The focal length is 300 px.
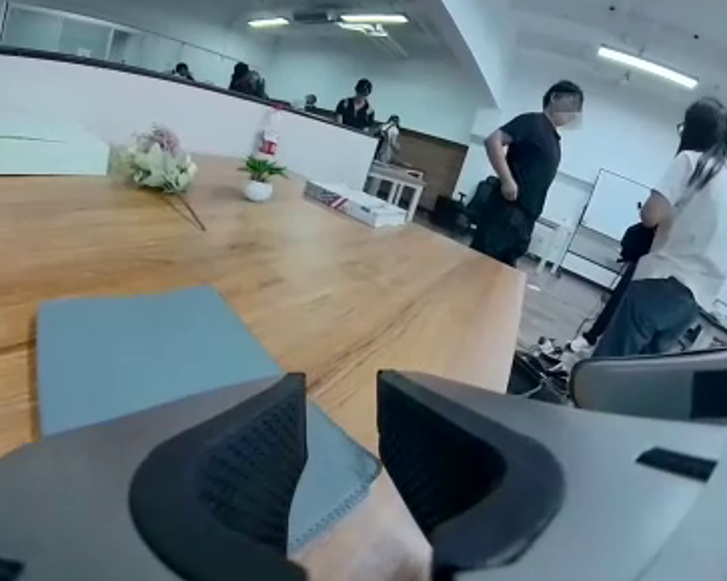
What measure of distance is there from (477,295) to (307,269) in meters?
0.294

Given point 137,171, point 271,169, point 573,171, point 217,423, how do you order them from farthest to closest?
1. point 573,171
2. point 271,169
3. point 137,171
4. point 217,423

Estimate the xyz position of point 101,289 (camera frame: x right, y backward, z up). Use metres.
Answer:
(-0.231, -0.216, -0.009)

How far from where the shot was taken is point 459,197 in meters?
4.586

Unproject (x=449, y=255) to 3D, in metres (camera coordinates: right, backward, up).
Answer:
(0.196, -0.675, 0.076)

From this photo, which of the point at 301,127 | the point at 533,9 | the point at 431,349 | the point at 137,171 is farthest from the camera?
the point at 533,9

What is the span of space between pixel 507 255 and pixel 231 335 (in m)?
1.617

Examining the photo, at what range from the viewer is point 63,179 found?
33.8cm

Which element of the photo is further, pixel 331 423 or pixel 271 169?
pixel 271 169

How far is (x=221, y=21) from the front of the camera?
3895mm

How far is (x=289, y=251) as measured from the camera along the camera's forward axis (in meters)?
0.423

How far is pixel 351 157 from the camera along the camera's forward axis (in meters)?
1.509

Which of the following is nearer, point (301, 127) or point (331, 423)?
point (331, 423)

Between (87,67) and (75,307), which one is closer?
(75,307)

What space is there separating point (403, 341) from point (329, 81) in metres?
6.047

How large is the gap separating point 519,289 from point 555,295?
10.969 ft

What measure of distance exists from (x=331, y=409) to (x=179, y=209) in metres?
0.391

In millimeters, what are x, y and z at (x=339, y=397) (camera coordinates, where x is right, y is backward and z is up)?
(-17, -230, -82)

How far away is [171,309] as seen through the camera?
225 mm

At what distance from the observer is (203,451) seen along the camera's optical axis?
57mm

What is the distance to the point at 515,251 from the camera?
155.4 cm

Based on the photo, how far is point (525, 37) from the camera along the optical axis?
3.276 metres

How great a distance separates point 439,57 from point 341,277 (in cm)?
555.7
